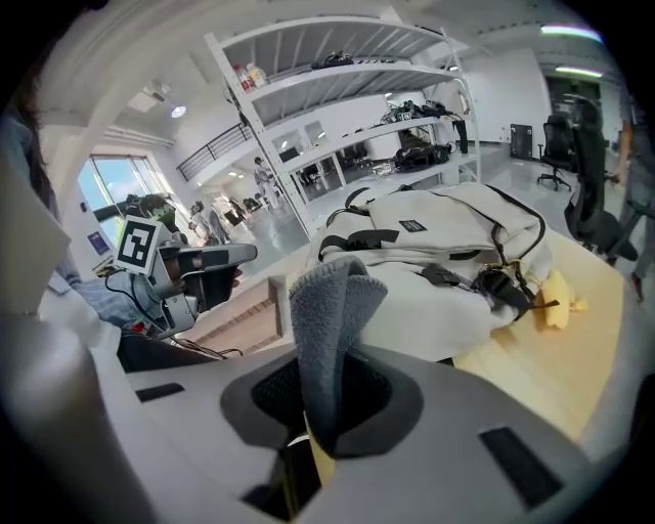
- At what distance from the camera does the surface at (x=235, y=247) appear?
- 0.193 m
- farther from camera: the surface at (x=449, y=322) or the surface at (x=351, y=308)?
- the surface at (x=449, y=322)
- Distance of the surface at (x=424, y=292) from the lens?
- 0.141 m
